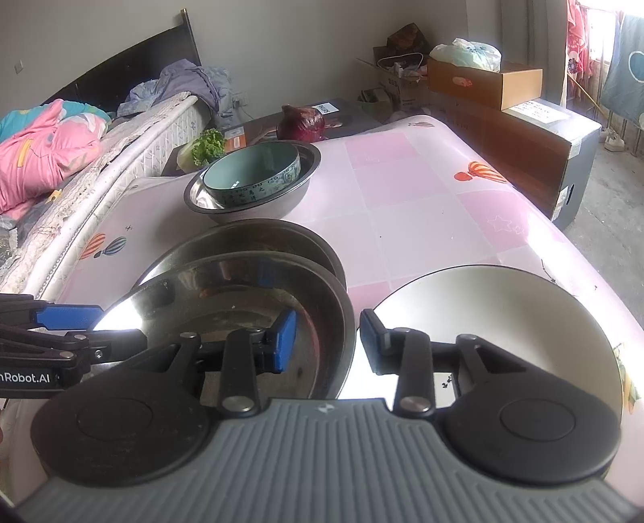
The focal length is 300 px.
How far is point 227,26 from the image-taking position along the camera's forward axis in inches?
52.38

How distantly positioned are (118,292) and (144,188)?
322 millimetres

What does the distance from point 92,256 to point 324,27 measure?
171.1 cm

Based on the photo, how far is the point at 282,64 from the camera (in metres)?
1.542

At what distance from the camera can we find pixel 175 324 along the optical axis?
0.184 m

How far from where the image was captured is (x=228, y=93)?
1.337 metres

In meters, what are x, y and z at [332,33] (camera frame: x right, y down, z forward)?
(0.042, -1.256, 1.448)

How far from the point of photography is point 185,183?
18.33 inches

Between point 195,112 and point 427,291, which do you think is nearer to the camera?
point 427,291

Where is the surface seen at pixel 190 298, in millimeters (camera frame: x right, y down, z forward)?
(-94, 36, 193)

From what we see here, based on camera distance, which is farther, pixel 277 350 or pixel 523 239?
pixel 523 239

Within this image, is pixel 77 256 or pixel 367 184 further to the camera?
pixel 77 256

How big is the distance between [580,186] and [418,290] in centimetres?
99.6

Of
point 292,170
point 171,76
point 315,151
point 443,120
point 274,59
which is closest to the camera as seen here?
point 292,170

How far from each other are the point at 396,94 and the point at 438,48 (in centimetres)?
68.8

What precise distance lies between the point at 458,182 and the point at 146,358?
35.2 cm

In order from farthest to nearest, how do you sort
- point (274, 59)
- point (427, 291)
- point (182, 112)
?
point (274, 59) → point (182, 112) → point (427, 291)

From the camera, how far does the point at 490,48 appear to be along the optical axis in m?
0.723

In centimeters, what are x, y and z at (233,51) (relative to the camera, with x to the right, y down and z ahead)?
(-54.1, -114.8, 143.7)

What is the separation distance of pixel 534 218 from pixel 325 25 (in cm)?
171.1

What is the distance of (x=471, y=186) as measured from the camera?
12.69 inches

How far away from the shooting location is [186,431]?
0.045 m

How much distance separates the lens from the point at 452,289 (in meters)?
0.194
